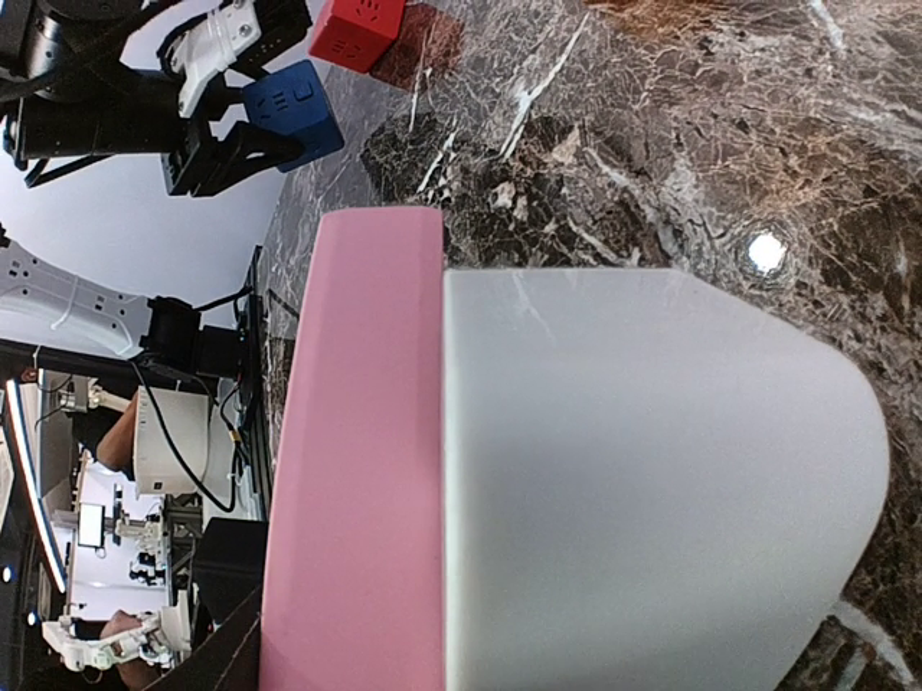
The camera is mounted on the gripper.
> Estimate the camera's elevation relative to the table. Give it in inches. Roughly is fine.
4in.
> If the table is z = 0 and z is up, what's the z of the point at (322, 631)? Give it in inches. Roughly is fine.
3in.
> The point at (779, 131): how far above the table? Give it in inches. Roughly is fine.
0in.
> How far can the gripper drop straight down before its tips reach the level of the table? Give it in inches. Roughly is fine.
2in.
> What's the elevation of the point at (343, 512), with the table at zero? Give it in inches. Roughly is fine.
3in.
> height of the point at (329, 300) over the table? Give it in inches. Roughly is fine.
3in.
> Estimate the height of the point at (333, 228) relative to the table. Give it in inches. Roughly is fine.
3in.
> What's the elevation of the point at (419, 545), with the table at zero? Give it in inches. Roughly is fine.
3in.
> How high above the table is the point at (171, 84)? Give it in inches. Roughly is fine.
6in.
